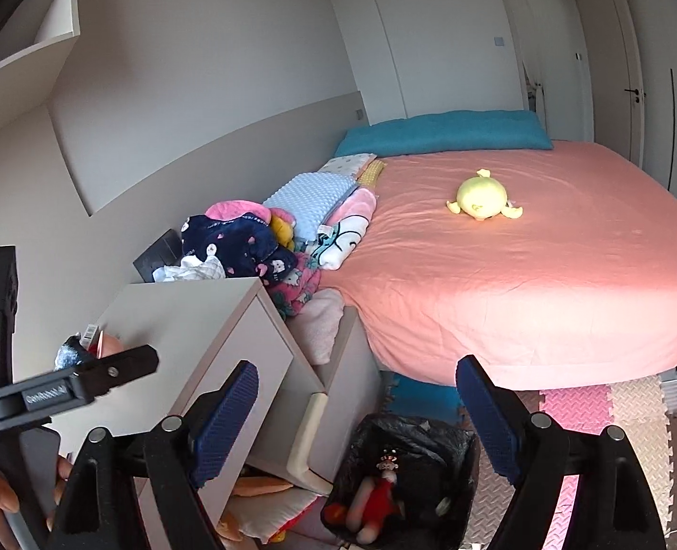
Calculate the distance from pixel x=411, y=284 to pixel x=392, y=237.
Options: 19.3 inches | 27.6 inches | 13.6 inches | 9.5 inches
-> 9.5 inches
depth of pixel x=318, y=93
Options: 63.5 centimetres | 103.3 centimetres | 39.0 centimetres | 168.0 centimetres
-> 168.0 centimetres
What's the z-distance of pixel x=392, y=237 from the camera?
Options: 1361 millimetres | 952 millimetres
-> 952 millimetres
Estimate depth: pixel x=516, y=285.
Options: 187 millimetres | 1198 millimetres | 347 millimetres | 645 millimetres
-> 645 millimetres
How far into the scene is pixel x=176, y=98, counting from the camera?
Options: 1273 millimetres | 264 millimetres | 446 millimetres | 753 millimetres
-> 753 millimetres
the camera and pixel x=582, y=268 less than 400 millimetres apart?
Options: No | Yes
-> No
